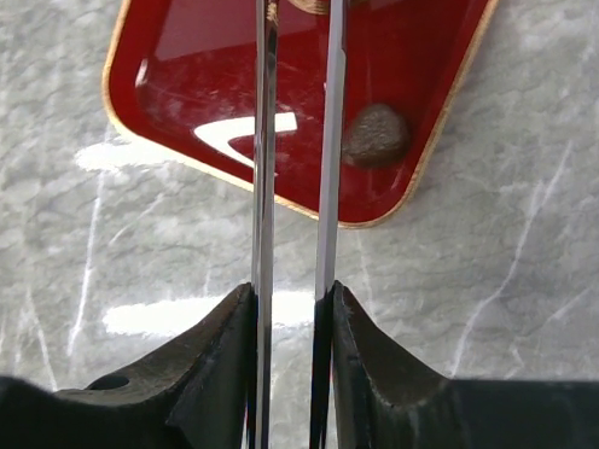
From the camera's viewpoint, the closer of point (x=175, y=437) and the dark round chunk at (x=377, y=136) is point (x=175, y=437).
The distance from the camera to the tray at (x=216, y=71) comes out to 0.253 meters.
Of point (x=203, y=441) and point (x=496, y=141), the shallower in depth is point (x=203, y=441).
